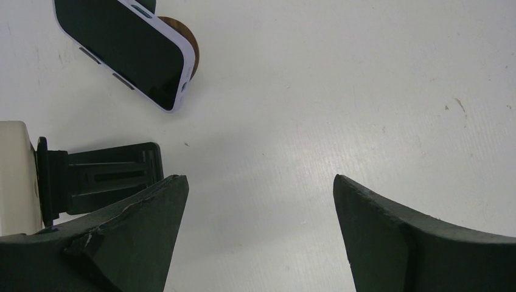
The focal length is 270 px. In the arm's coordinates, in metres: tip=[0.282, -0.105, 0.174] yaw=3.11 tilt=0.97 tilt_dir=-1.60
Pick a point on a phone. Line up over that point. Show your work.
Phone: at (122, 36)
Going straight down, the gripper lands at: (262, 177)
Error right in the picture ~ -0.117 m
Error up in the picture ~ 0.118 m
Picture right, in the arm's axes = (cos(yaw), sin(yaw)) = (cos(3.11), sin(3.11)) = (-1.000, 0.032)
Picture up, in the arm's axes = (-sin(yaw), cos(yaw)) = (-0.032, -1.000)
Move = error right * picture right + error up * picture up = -0.117 * (-1.000, 0.032) + 0.118 * (-0.032, -1.000) = (0.113, -0.122) m
New position = tip + move = (0.282, -0.105) + (0.113, -0.122) = (0.395, -0.227) m
Distance to move = sqrt(0.113**2 + (-0.122)**2) = 0.166 m
Lined up before moving (within 0.02 m)? 0.166 >= 0.02, so no
